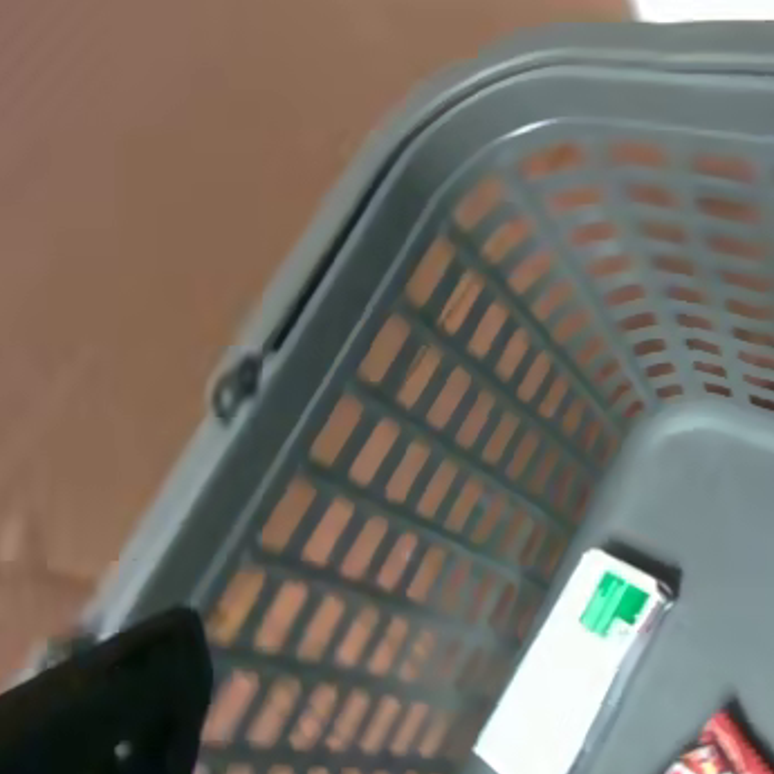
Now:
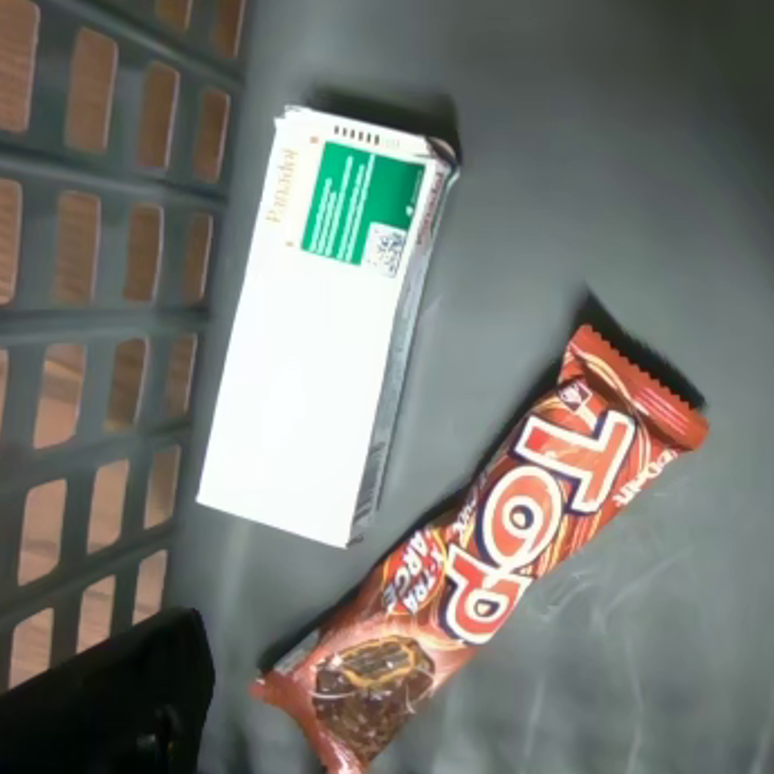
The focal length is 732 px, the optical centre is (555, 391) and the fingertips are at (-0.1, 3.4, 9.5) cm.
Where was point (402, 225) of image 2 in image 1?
[631, 622]
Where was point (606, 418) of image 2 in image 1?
out of view
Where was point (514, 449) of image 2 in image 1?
out of view
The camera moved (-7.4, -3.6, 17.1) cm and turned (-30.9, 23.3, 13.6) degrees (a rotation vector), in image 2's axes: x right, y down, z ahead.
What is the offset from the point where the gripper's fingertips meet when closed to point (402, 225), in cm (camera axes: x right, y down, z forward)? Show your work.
Match in image 1: (631, 622)
Lens distortion: small
With the camera's turn undone = (631, 622) rotated by (30.9, -23.3, -13.6) degrees = (328, 228)
Parallax in x = 328 − 402 = -74 px
Pixels from centre = 328 − 555 = -227 px
Depth = (focal length × move right − pixels from centre × move ahead) ÷ parallax = (732 × (-7.4) − (-227) × 17.1) ÷ (-74) = (-5416.8 − (-3881.7)) ÷ (-74) = -1535.1 ÷ (-74) = 20.7 cm
Right of the camera = (x − centre x) × depth ÷ focal length = (402 − 555) × 20.7 ÷ 732 = -4.3 cm
Down from the camera = (y − centre y) × depth ÷ focal length = (225 − 391) × 20.7 ÷ 732 = -4.7 cm
Offset = (right, down, depth) − fingertips = (-4.3, -4.7, 20.7) − (-0.1, 3.4, 9.5) = (-4.2, -8.1, 11.2) cm
Between the fingers? no
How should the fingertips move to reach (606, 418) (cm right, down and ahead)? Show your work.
Match in image 1: out of view, so can't triangulate
Estimated depth ≈ 22.3 cm
Right of the camera = (x − centre x) × depth ÷ focal length = (606 − 555) × 22.3 ÷ 732 = 1.6 cm
Down from the camera = (y − centre y) × depth ÷ focal length = (418 − 391) × 22.3 ÷ 732 = 0.8 cm
Offset = (right, down, depth) − fingertips = (1.6, 0.8, 22.3) − (-0.1, 3.4, 9.5) = (1.7, -2.6, 12.8) cm
Between the fingers? no
